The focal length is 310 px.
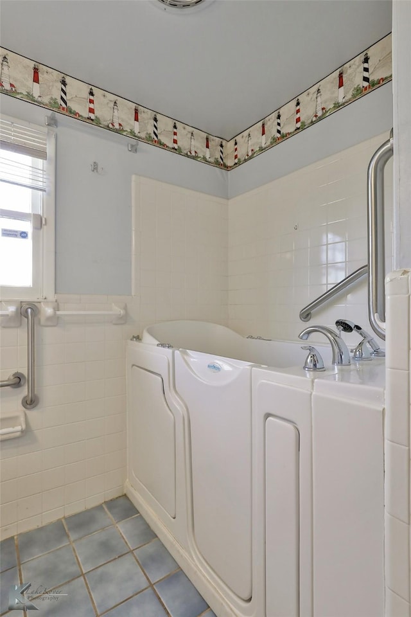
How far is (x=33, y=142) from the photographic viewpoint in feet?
5.48

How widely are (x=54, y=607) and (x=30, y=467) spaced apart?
2.15 ft

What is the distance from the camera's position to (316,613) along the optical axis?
789mm

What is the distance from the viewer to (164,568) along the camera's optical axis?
1.34 m

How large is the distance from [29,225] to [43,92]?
2.45 ft

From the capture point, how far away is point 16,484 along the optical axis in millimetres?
1581

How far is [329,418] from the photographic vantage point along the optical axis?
2.48 ft

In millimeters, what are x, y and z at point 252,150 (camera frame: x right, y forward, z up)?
(350, 2291, 1174)

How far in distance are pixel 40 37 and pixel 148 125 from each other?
0.72 metres

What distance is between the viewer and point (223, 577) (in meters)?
1.12

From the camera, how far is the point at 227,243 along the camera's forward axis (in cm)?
250

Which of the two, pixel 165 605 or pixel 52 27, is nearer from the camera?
pixel 165 605

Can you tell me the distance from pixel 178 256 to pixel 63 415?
4.07 ft

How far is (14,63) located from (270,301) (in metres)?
1.98

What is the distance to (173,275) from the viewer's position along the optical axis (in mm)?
2186

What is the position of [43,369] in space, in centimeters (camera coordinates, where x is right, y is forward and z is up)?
(-88, 168, -33)

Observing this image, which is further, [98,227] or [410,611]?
[98,227]

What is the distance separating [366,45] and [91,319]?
81.6 inches

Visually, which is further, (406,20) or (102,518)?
(102,518)

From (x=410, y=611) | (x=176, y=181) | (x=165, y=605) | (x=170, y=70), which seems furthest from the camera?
(x=176, y=181)

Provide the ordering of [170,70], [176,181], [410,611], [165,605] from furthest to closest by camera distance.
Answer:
1. [176,181]
2. [170,70]
3. [165,605]
4. [410,611]

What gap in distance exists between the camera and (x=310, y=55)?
1651mm

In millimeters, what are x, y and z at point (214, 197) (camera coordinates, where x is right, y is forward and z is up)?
(73, 2424, 869)
